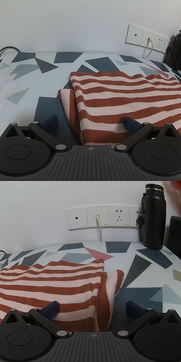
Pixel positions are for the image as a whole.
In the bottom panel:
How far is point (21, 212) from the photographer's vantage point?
0.39 metres

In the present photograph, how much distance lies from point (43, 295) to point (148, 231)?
374 millimetres

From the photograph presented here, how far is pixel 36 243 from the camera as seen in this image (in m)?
0.47

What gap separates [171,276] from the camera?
0.19m

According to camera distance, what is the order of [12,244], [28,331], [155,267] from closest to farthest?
[28,331], [155,267], [12,244]

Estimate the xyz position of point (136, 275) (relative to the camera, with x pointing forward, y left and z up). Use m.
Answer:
(0.211, -0.100, -0.009)

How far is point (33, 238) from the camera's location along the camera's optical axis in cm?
46.0

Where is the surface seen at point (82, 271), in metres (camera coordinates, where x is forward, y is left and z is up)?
(0.211, 0.015, 0.001)

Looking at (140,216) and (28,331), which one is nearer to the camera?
(28,331)

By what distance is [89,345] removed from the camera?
0.150 feet

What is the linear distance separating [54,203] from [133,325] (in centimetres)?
49.0

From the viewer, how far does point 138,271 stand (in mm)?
222

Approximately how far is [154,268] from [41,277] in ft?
0.89

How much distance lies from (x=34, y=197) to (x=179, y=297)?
631mm

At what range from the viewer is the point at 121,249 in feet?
1.09

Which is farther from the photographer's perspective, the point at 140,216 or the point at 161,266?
the point at 140,216

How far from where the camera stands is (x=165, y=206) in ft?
0.75
